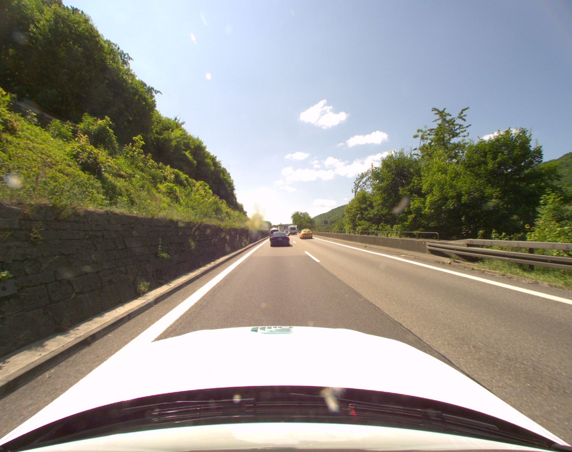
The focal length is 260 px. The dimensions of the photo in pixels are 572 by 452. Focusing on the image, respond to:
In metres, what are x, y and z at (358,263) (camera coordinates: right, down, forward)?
(3.13, 1.65, 11.60)

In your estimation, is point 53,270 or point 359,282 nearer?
point 53,270

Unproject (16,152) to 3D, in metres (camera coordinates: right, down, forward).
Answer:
(-7.12, -1.91, 6.36)

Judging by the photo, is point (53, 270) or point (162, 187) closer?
point (53, 270)

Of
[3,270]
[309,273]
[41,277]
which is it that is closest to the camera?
[3,270]

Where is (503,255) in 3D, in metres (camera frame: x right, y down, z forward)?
(7.01, 0.94, 8.95)

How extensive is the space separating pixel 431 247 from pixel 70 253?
45.8 feet

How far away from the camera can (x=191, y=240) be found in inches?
396

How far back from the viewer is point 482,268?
942cm

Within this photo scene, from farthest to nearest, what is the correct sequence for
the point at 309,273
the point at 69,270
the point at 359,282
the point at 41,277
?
the point at 309,273, the point at 359,282, the point at 69,270, the point at 41,277

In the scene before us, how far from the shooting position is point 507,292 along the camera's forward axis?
6.39m

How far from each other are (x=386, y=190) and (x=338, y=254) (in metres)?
10.0

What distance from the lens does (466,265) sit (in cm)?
1006

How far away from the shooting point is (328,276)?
856cm

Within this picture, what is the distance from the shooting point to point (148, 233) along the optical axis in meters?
7.07

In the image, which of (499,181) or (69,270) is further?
(499,181)

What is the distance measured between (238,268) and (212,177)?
188 feet

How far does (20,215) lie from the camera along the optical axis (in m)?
3.47

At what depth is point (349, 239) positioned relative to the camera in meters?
28.4

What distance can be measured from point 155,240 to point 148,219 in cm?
69

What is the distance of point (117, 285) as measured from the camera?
4984 mm

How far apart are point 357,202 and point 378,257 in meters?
24.5

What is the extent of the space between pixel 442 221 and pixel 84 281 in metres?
22.2
